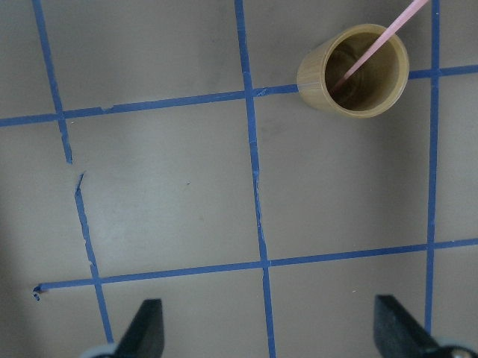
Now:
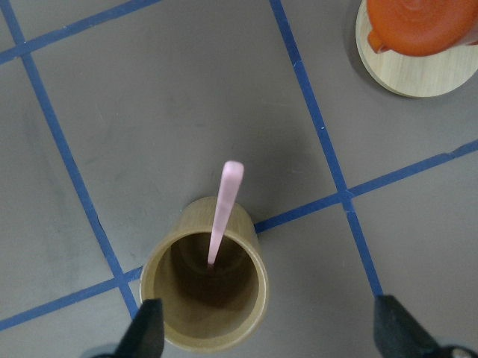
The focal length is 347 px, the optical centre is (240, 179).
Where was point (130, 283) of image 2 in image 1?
[255, 98]
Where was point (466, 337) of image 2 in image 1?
out of view
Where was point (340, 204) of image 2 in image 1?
[429, 79]
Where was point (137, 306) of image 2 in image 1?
[255, 118]
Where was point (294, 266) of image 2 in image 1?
[380, 118]
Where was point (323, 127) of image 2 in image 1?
[438, 13]
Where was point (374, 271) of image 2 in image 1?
[436, 138]
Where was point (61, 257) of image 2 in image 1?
[209, 63]
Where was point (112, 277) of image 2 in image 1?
[243, 89]
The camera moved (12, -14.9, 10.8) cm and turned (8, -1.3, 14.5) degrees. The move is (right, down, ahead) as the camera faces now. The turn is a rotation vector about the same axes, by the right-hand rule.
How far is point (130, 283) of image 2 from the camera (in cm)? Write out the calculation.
In image 1: (255, 98)
Lens distortion: small
Without the rotation = (255, 98) rotated by (-8, 1.3, -14.5) degrees = (248, 145)
Disparity in y = 145 − 283 = -138 px
Pixels from centre = 145 − 179 = -34 px
Depth = (focal length × move down − pixels from centre × move ahead) ÷ disparity = (347 × (-14.9) − (-34) × 10.8) ÷ (-138) = (-5170.3 − (-367.2)) ÷ (-138) = -4803.1 ÷ (-138) = 34.8 cm
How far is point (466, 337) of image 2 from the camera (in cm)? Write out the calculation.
In image 1: out of view, so can't triangulate
Depth by eye ≈ 36.2 cm
